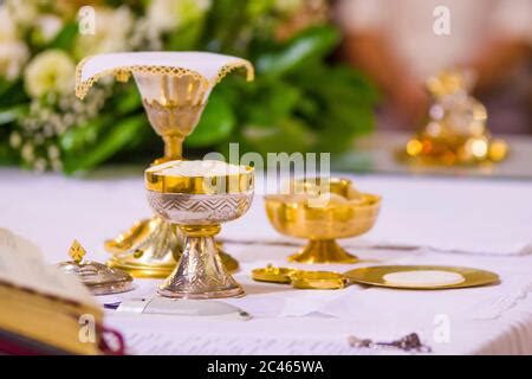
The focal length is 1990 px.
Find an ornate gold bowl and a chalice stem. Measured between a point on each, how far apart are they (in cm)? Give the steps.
Ornate gold bowl: pixel (323, 222), depth ~ 199.8 cm
Chalice stem: pixel (200, 269), depth ~ 184.2 cm
Offset across the image ~ 12.5 cm
Depth offset = 199.8 - 184.2 = 15.6 cm
Straight-line distance = sqrt(offset across the image**2 + depth offset**2) = sqrt(12.5**2 + 15.6**2) = 20.0 cm
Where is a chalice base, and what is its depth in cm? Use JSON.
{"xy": [151, 250], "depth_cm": 198.5}
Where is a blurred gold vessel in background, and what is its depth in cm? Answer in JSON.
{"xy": [454, 126], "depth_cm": 298.4}
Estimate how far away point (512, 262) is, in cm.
203.7
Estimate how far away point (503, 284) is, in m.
1.91
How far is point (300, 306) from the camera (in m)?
1.81
